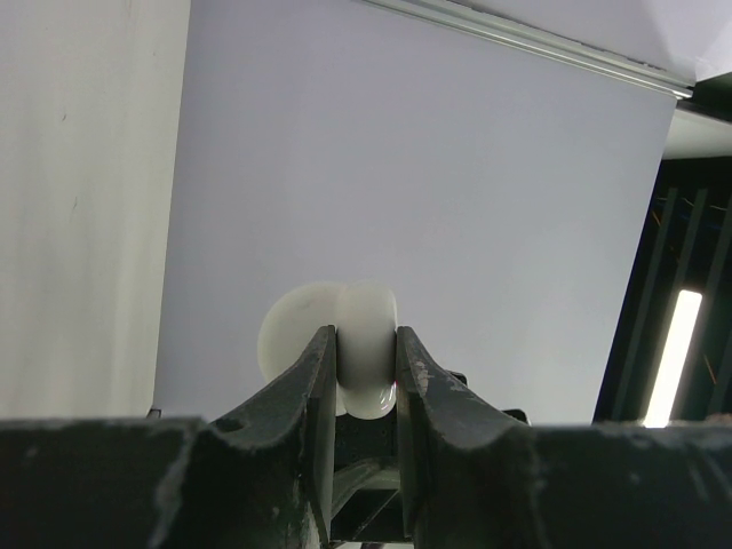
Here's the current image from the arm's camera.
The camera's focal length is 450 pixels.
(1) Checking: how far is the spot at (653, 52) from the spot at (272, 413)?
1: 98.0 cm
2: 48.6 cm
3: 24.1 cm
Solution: 1
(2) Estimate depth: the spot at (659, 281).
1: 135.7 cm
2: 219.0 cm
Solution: 2
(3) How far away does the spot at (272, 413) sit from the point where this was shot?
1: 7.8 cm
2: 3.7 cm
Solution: 1
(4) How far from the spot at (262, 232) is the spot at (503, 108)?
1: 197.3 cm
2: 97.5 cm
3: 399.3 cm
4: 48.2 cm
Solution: 4
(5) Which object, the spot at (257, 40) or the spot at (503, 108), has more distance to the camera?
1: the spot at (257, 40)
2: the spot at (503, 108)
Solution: 2
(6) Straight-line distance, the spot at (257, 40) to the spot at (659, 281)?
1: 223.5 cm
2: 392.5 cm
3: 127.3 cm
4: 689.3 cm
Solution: 1
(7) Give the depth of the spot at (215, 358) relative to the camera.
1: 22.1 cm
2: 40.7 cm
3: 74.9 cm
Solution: 3
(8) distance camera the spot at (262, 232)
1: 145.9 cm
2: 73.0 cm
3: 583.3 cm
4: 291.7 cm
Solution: 2
